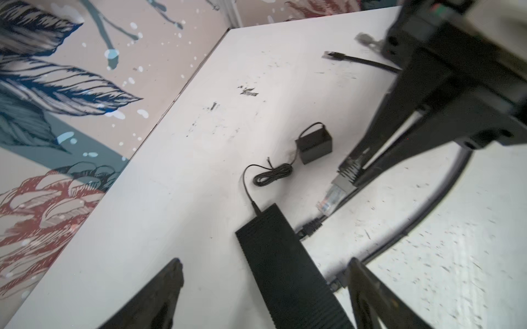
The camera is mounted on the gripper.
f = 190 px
### Discarding the one that sits higher in the picture, which of the small black power adapter seen at x=313, y=145 or the plug seen at x=331, y=196 is kept?
the plug

### Cropping away the upper part of the picture bit by bit, which of the plug seen at x=331, y=196 or the small black power adapter seen at x=313, y=145 is the last to remain?
the plug

### Relative to the small black power adapter seen at x=313, y=145, does the gripper go toward or away from it when sliding slightly left in the camera's view?
away from

### From the camera's view, which side of the plug seen at x=331, y=196, right or left, is farther from the gripper?
right

